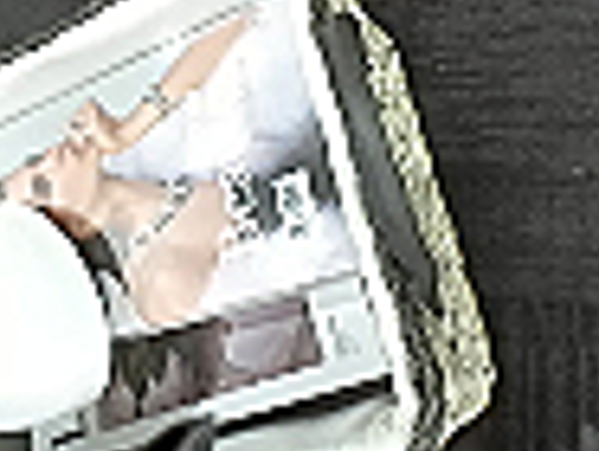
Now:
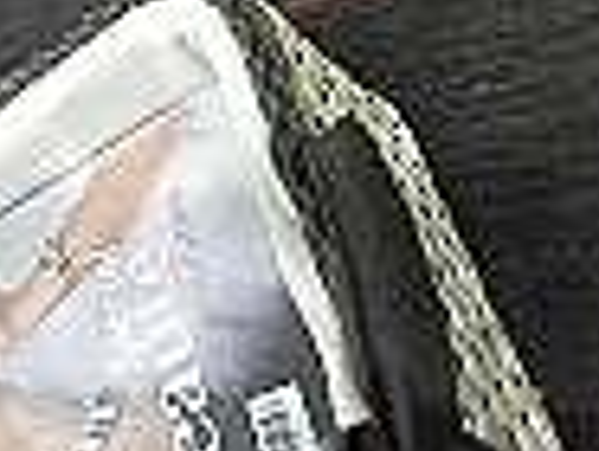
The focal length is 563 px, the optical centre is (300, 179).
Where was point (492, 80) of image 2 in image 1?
[450, 63]
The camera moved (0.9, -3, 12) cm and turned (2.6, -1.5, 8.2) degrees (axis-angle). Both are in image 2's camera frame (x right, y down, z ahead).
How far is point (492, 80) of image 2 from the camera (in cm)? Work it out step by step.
In image 1: (450, 63)
Lens distortion: small
With the camera's turn undone = (450, 63) rotated by (-2.6, 1.5, -8.2) degrees = (448, 67)
Disparity in x = 448 - 492 = -44 px
Pixels from centre = 448 - 300 = 148 px
Depth = (focal length * move right - pixels from centre * move ahead) / disparity = (563 * 0.9 - 148 * 12) / (-44) = (506.7 - 1776) / (-44) = -1269.3 / (-44) = 28.8 cm
